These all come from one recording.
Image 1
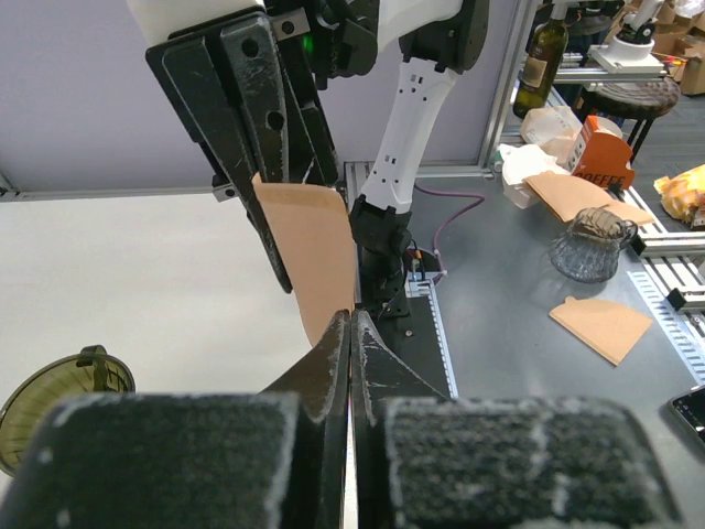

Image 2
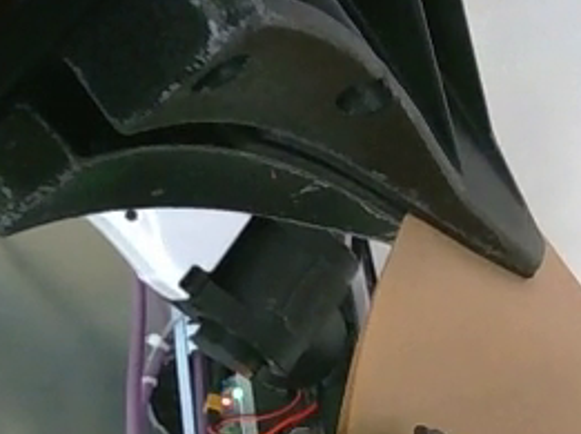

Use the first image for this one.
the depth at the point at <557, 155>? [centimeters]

About 88.7 centimeters

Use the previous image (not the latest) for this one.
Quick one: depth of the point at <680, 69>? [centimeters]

About 272.2 centimeters

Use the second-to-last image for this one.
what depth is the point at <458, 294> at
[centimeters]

About 68.7 centimeters

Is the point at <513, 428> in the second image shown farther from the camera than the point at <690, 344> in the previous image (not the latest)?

Nope

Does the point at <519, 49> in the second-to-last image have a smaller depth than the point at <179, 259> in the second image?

Nope

